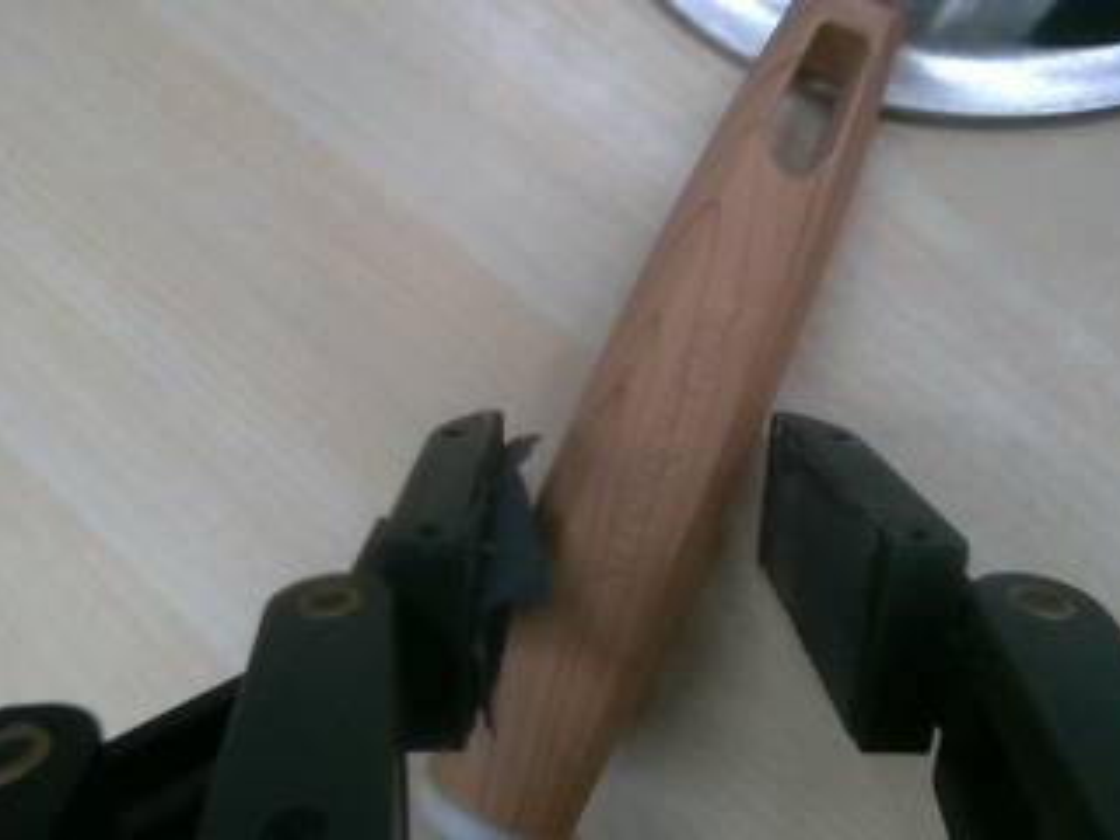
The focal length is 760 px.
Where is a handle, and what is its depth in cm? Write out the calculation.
Location: (673, 411)
Endpoints: (593, 377), (755, 442)
Span in pixels = √((755 − 593)² + (442 − 377)²) = 175 px
True span ≈ 2.1 cm
Depth = focal length × true span ÷ span in pixels = 760 × 2.1 ÷ 175 = 9.1 cm
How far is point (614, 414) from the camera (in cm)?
9.3
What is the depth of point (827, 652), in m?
0.080
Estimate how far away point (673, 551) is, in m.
0.092
